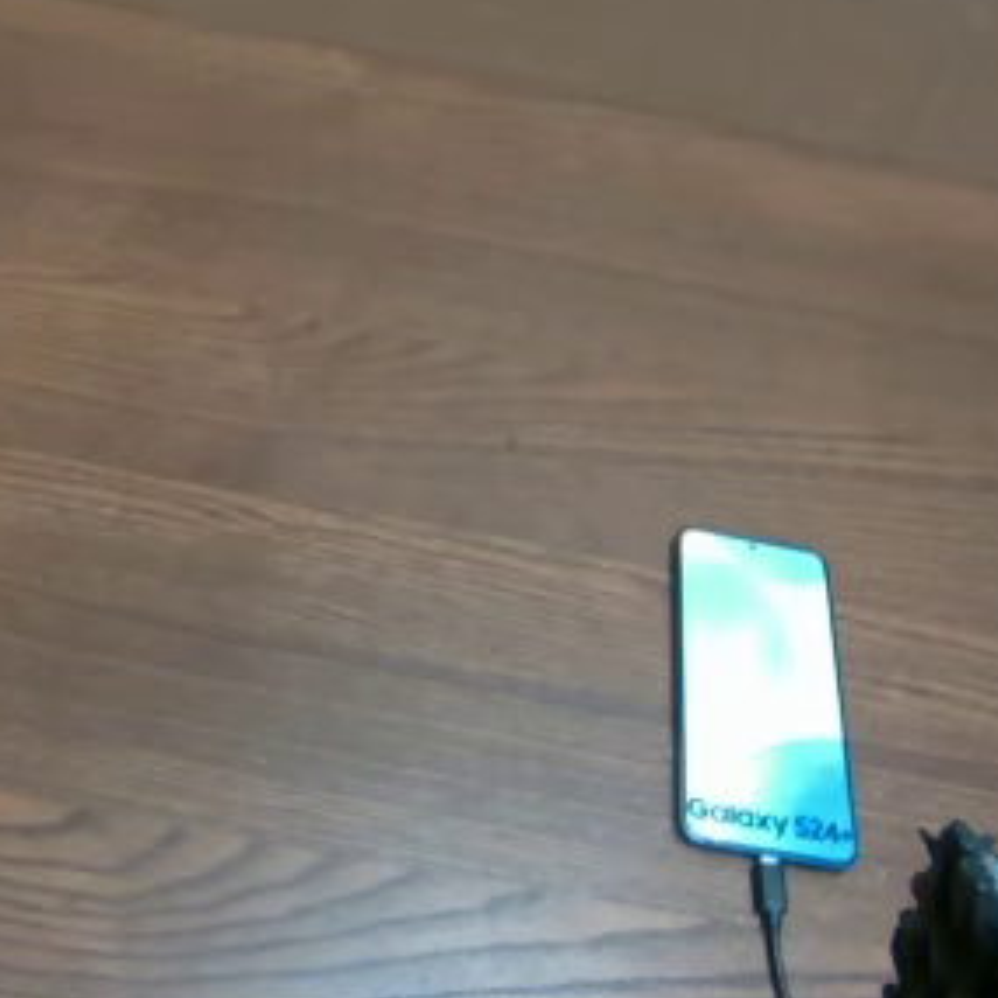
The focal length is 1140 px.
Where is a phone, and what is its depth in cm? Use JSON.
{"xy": [765, 754], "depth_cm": 48.7}
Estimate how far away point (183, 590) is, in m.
0.502
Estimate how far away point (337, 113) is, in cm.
71.8
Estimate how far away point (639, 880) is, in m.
0.455
